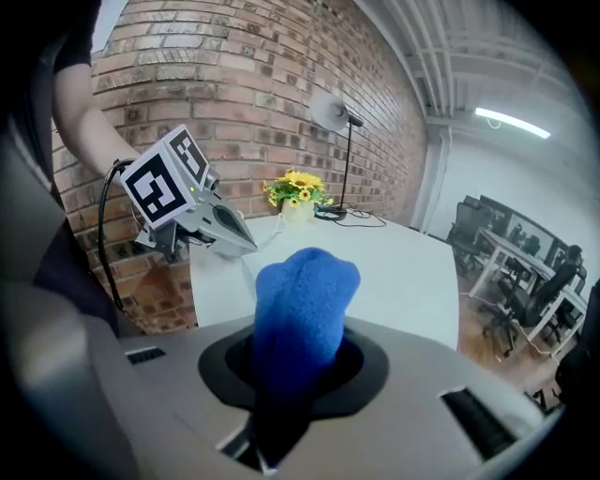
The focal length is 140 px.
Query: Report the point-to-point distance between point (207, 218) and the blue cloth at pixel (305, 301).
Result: 15.5 cm.
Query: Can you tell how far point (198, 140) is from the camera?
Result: 29.6 cm.
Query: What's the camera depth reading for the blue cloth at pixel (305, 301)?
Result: 6.8 cm.
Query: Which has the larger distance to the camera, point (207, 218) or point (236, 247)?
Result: Point (236, 247).
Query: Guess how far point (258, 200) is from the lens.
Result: 49.3 cm.
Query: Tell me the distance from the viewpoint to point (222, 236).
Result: 16.7 cm.
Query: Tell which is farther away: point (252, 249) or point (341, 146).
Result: Point (341, 146).
